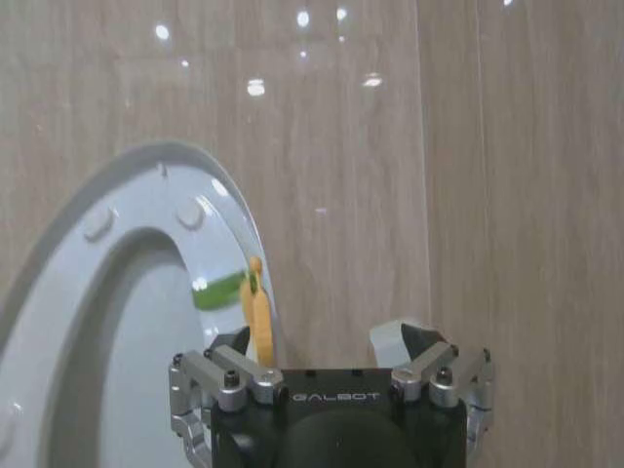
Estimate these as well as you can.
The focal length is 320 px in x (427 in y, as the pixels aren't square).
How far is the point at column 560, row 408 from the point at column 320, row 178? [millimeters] 490mm
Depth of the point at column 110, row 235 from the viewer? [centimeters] 41.4cm
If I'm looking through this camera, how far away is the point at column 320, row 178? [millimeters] 682mm
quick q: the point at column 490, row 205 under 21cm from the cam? no
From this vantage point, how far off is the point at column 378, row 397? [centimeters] 12.5cm
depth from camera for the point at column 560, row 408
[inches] 12.3in
